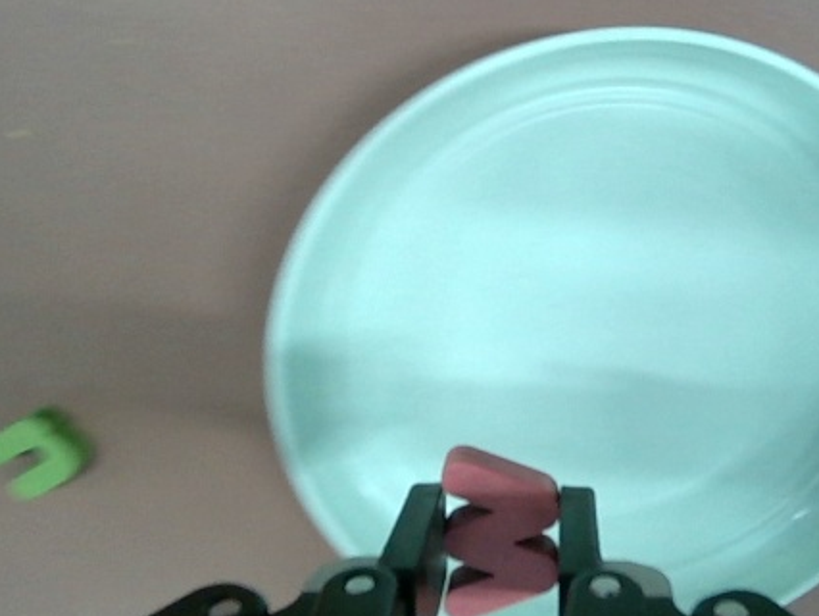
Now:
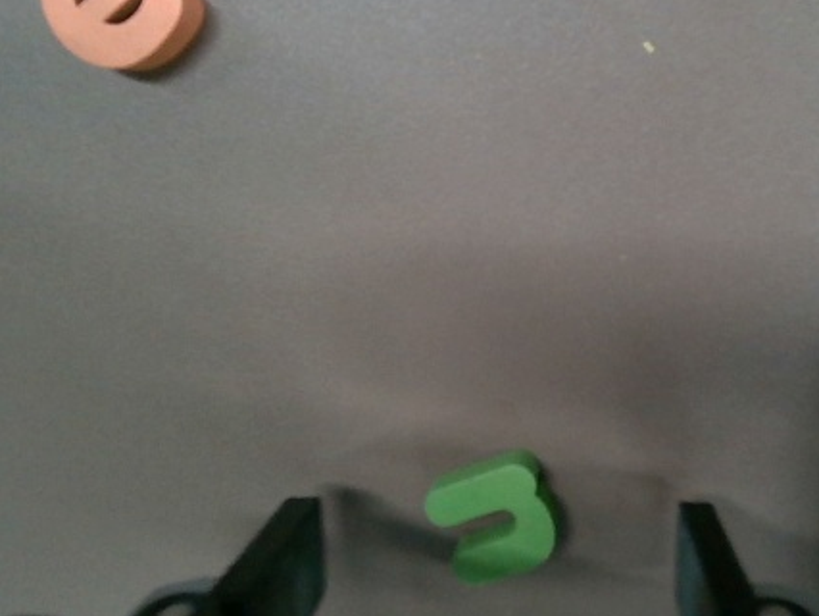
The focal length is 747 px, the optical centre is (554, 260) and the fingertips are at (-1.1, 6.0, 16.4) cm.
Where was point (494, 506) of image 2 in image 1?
[24, 447]
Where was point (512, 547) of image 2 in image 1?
[42, 474]
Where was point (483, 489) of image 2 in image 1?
[14, 438]
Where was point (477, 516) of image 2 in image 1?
[15, 456]
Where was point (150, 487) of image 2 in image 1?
out of view
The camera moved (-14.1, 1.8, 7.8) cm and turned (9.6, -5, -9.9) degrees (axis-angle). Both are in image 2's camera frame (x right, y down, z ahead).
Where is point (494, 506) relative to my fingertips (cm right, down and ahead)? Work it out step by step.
Same point in image 1: (24, 447)
Lens distortion: small
Without the rotation = (24, 447) rotated by (-9.6, 5, 9.9) degrees = (61, 481)
Disparity in x = 61 - 494 = -433 px
Pixels from centre = 61 - 554 = -493 px
Depth = (focal length · move right - pixels from centre · move ahead) / disparity = (747 · (-14.1) - (-493) · 7.8) / (-433) = (-10532.7 - (-3845.4)) / (-433) = -6687.3 / (-433) = 15.4 cm
Right of the camera = (x - centre x) · depth / focal length = (494 - 554) · 15.4 / 747 = -1.2 cm
Down from the camera = (y - centre y) · depth / focal length = (506 - 260) · 15.4 / 747 = 5.1 cm
Offset = (right, down, depth) - fingertips = (-1.2, 5.1, 15.4) - (-1.1, 6.0, 16.4) = (-0.1, -0.9, -1.0) cm
Would closing now pinch that exact spot? yes
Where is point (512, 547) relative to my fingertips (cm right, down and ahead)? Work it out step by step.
Same point in image 1: (42, 474)
Lens distortion: small
Without the rotation = (42, 474) rotated by (-9.6, 5, 9.9) degrees = (70, 512)
Disparity in x = 70 - 512 = -442 px
Pixels from centre = 70 - 554 = -484 px
Depth = (focal length · move right - pixels from centre · move ahead) / disparity = (747 · (-14.1) - (-484) · 7.8) / (-442) = (-10532.7 - (-3775.2)) / (-442) = -6757.5 / (-442) = 15.3 cm
Right of the camera = (x - centre x) · depth / focal length = (512 - 554) · 15.3 / 747 = -0.9 cm
Down from the camera = (y - centre y) · depth / focal length = (547 - 260) · 15.3 / 747 = 5.9 cm
Offset = (right, down, depth) - fingertips = (-0.9, 5.9, 15.3) - (-1.1, 6.0, 16.4) = (0.2, -0.1, -1.1) cm
Would closing now pinch that exact spot? yes
